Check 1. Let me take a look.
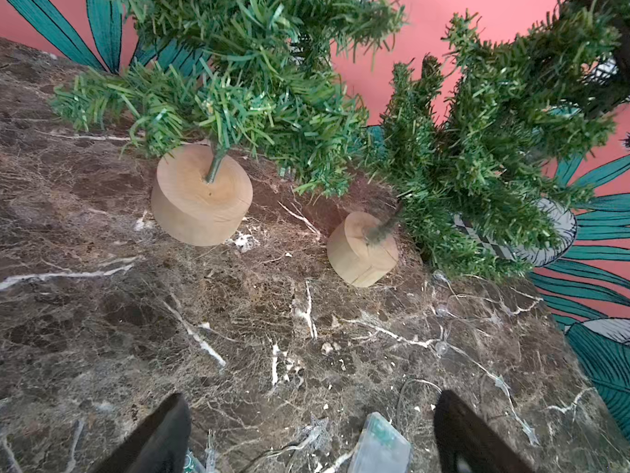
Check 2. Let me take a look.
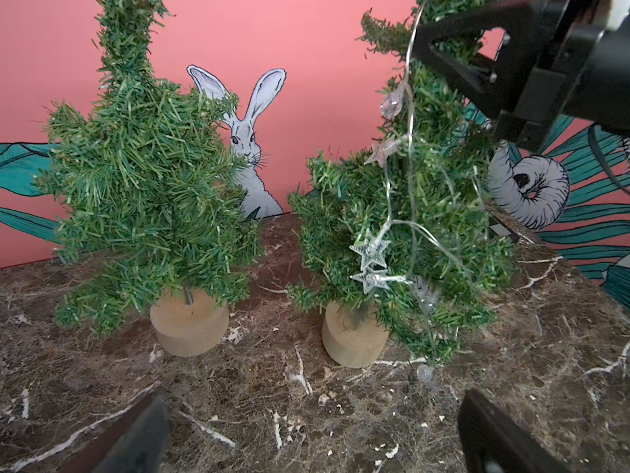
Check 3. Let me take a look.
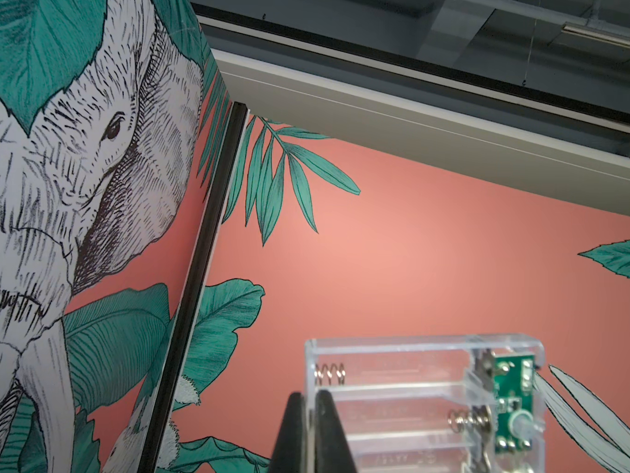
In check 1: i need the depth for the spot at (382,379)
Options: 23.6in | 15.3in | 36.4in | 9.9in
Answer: 15.3in
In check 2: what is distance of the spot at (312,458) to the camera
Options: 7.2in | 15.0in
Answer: 15.0in
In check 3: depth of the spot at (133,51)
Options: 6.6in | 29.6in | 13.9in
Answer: 13.9in
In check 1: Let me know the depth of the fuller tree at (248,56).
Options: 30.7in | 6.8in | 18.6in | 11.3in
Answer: 6.8in
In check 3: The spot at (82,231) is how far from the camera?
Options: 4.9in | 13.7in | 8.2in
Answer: 13.7in
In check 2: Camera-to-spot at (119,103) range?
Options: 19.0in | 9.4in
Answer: 9.4in
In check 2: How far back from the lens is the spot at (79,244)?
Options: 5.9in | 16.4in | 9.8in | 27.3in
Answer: 9.8in
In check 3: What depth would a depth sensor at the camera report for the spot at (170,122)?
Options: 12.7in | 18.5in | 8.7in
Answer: 18.5in
